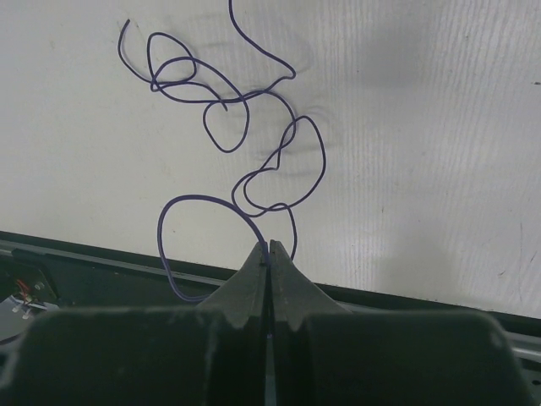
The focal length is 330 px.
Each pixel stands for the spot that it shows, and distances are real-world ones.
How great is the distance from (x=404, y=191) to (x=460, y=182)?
0.121 feet

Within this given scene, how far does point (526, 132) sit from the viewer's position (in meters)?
0.199

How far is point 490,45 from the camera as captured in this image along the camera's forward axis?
0.184 m

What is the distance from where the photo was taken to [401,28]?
7.63 inches

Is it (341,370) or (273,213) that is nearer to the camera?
(341,370)

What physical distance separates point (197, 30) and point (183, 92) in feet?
0.160

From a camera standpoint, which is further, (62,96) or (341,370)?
(62,96)

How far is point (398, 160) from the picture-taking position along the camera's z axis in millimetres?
234

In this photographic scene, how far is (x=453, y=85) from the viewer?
0.654 feet

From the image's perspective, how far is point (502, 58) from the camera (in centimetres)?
18.5

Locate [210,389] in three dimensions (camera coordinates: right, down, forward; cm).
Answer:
(-0.6, 1.8, 3.3)

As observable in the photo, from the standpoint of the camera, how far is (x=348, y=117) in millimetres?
230

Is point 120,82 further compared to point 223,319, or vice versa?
point 120,82

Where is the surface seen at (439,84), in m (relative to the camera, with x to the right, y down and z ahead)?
(0.104, -0.076, 0.202)

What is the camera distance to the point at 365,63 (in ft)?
0.688

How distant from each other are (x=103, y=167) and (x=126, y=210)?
0.169 ft

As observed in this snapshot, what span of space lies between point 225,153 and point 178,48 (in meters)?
0.086

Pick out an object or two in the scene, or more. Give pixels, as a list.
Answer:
- purple cable [248, 117]
